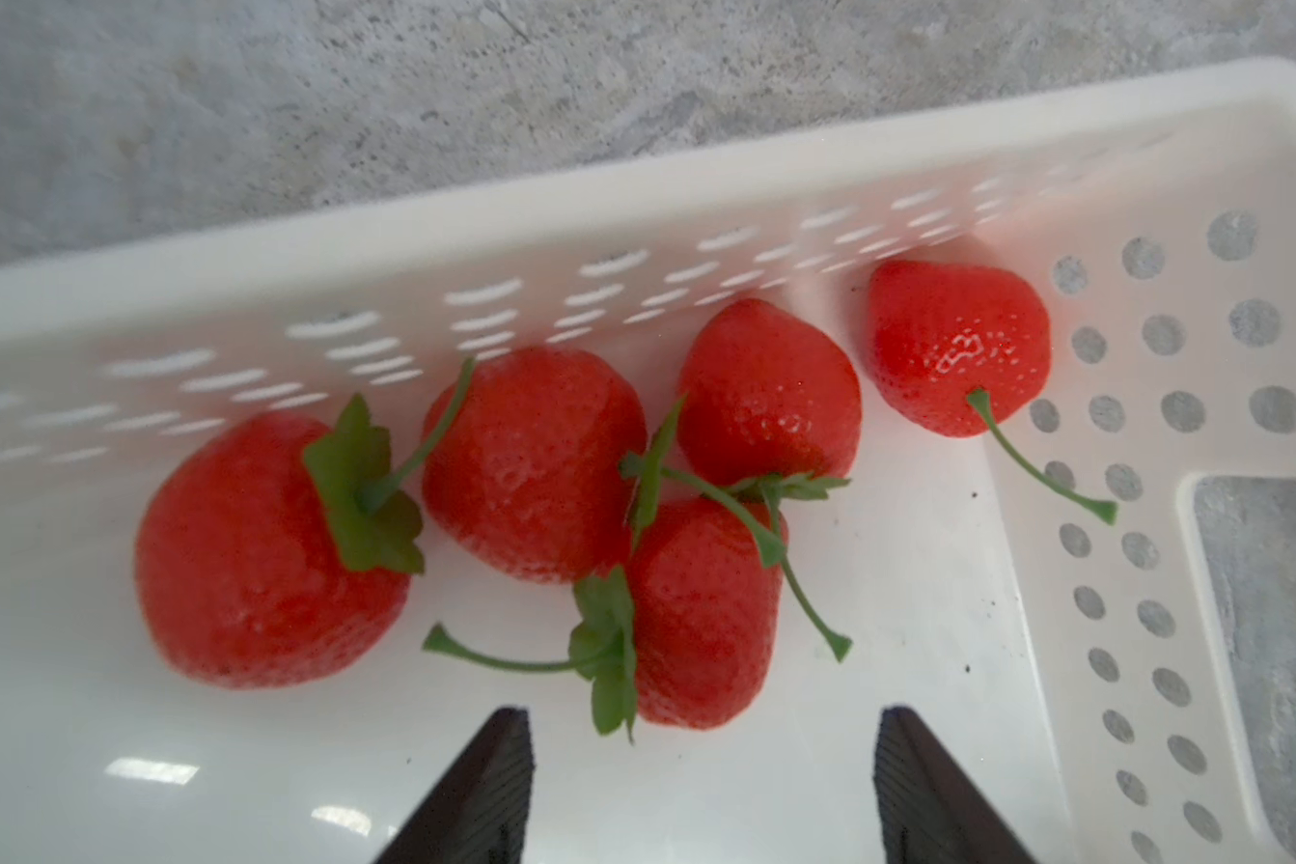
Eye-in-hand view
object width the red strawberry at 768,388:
3.5 cm
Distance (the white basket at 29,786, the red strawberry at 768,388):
14.1 cm
